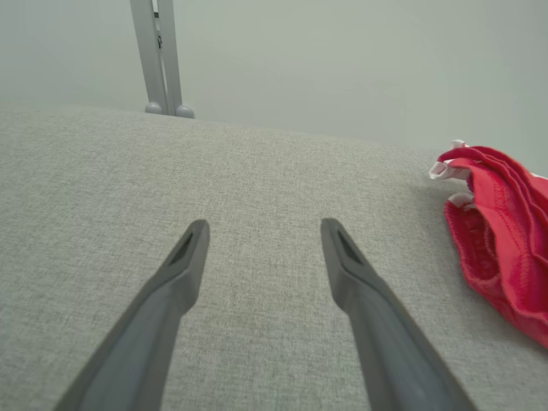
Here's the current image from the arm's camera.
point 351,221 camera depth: 20.9 cm
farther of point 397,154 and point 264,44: point 264,44
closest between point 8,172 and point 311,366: point 311,366
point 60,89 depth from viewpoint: 59.3 cm
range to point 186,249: 9.0 cm
